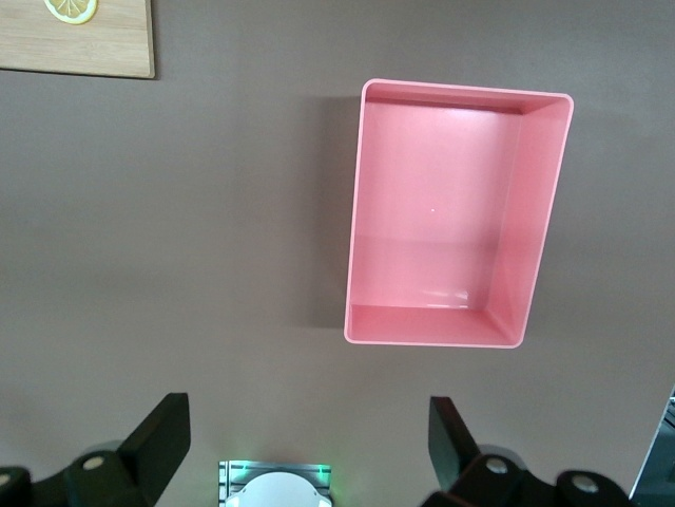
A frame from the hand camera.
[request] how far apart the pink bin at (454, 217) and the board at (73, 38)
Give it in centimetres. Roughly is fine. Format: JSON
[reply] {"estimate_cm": 54}
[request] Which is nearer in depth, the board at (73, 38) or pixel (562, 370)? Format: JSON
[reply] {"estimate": "board at (73, 38)"}
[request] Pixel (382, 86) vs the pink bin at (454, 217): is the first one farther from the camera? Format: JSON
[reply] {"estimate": false}
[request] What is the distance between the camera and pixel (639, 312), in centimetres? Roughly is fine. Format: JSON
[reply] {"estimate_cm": 65}
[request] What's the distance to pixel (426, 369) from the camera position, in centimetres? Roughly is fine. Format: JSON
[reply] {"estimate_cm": 66}
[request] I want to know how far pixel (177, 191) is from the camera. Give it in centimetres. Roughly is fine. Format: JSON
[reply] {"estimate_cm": 56}
